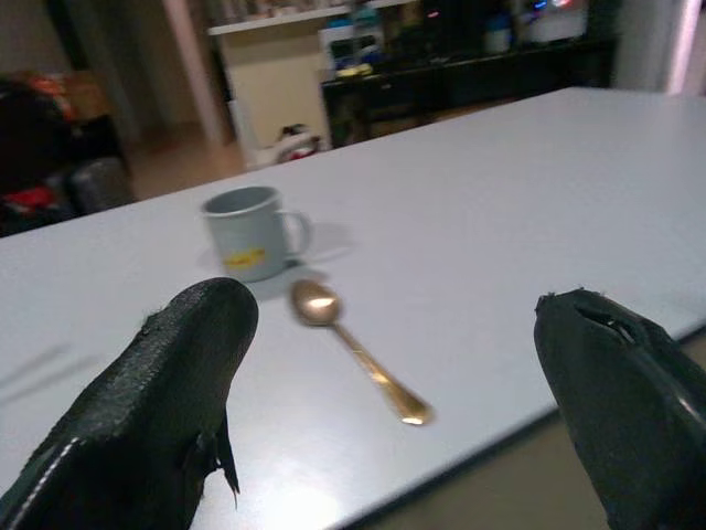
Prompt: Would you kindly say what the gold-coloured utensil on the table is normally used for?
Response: Stirring or eating food

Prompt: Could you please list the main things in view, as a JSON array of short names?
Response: ["mug", "spoon", "white table", "black gripper fingers"]

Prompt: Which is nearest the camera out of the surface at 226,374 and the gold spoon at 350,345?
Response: the surface at 226,374

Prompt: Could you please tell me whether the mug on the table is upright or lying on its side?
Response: Upright

